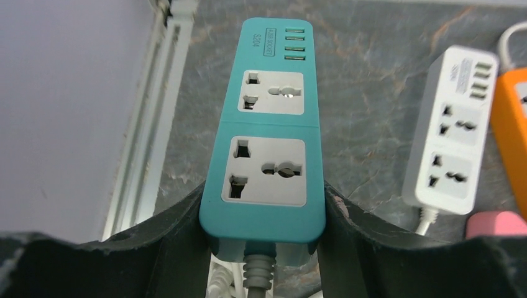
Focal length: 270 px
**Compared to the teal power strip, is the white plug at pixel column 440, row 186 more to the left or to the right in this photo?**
right

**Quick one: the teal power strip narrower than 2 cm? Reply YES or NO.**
NO

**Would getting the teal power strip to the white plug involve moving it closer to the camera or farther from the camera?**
farther

